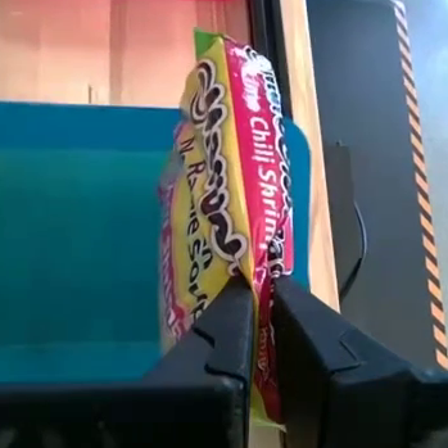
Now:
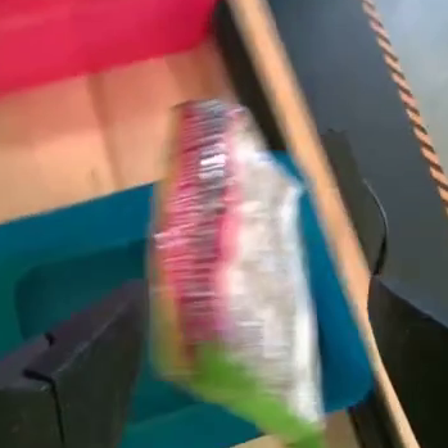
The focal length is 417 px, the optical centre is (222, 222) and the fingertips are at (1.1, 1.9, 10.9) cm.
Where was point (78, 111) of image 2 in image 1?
[92, 28]
